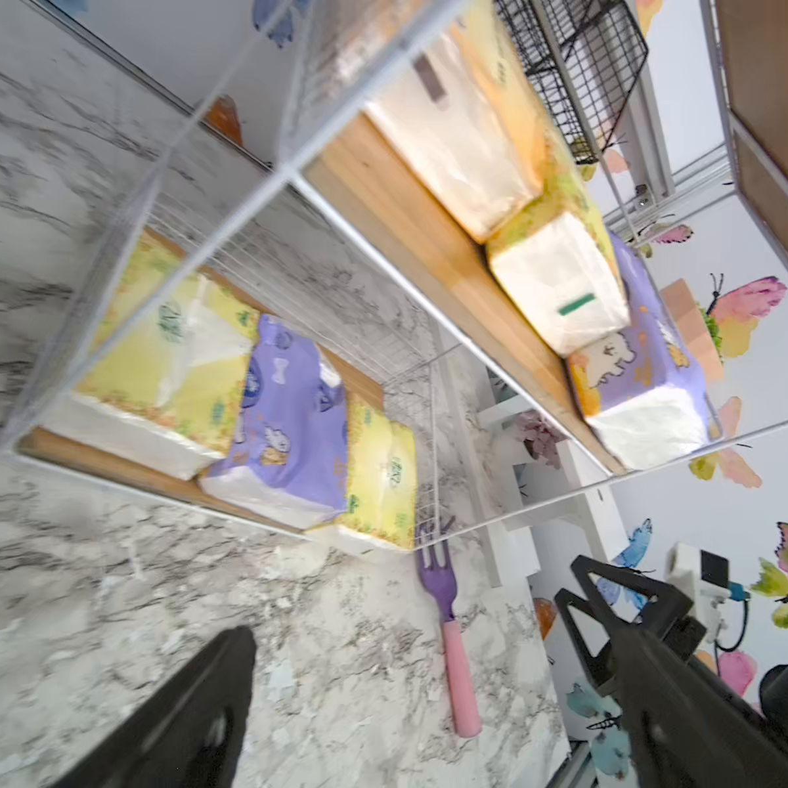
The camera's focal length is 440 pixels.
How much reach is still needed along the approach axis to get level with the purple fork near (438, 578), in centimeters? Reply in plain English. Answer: The approach-axis offset between the TCP and the purple fork near (438, 578) is 30.9 centimeters.
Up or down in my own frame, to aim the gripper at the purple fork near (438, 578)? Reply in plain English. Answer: To aim directly at the purple fork near (438, 578), the end effector must shift, in its own frame, down.
